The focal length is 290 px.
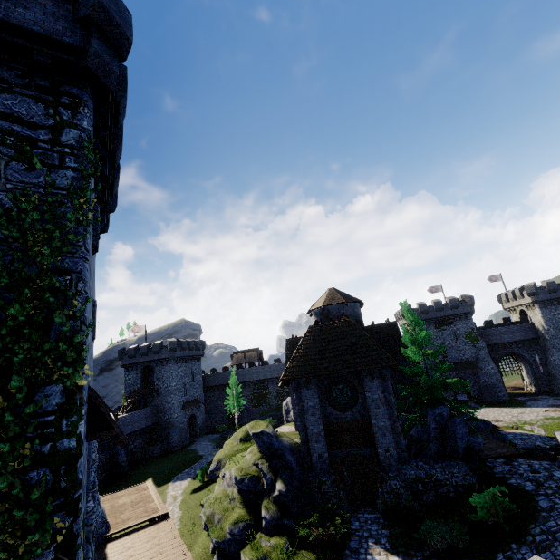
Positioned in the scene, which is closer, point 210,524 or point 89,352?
point 89,352

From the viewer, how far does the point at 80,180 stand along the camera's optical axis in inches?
285

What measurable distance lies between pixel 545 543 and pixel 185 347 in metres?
50.0

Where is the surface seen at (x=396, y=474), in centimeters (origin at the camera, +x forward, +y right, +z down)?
(1588, 636, 1061)

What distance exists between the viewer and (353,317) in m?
30.9

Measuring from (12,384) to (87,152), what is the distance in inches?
222

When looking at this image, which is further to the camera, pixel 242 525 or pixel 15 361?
pixel 242 525

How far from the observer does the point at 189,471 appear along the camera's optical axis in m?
34.3

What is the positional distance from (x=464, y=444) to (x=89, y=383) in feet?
57.5

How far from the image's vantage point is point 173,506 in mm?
26149

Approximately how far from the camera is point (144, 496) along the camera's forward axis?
48.3ft

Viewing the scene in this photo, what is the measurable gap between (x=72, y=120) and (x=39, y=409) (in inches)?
271

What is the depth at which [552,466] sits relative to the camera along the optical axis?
1490cm

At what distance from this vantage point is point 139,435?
44318 millimetres

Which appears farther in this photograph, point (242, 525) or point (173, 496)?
point (173, 496)

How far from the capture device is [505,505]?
12814 mm

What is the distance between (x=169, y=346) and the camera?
4980cm

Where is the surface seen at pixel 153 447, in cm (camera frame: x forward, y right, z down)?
(4382, -1895, 2513)

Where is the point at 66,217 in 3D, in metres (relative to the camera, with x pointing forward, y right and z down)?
(6.71, -4.93, -1.45)

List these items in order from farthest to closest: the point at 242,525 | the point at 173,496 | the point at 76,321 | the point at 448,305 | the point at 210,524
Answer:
the point at 448,305, the point at 173,496, the point at 210,524, the point at 242,525, the point at 76,321

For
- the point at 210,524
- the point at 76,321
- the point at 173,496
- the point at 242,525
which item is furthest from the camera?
the point at 173,496

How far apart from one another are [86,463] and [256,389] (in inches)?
2147

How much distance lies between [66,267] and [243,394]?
192 ft
